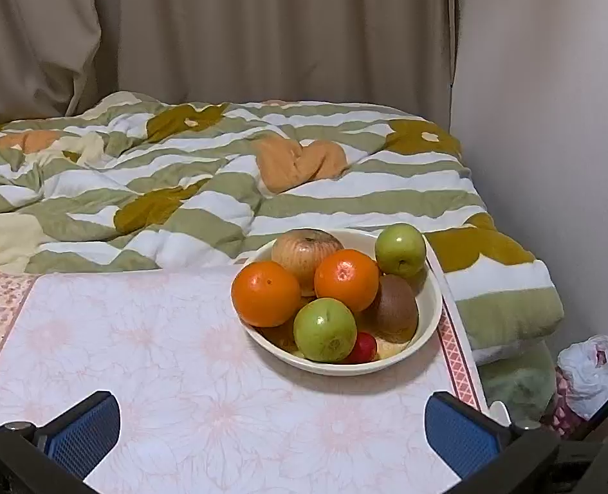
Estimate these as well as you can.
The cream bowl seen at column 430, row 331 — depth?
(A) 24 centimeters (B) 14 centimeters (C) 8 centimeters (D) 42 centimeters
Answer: (D)
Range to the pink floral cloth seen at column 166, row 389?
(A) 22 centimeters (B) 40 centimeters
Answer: (B)
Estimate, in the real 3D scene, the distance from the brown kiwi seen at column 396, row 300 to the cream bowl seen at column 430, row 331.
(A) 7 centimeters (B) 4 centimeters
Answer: (B)
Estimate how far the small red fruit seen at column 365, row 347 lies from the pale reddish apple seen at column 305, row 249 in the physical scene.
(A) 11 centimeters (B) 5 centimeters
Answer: (A)
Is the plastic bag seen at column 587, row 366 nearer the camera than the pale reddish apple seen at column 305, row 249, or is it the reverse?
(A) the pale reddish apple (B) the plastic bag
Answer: (A)
